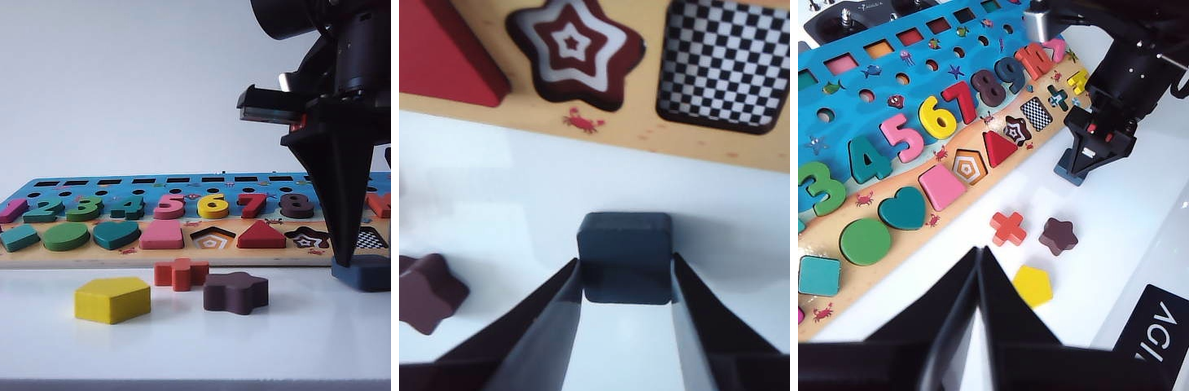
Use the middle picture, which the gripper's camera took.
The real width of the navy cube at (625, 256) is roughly 3 centimeters.
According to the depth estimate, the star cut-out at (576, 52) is 10 centimeters from the camera.
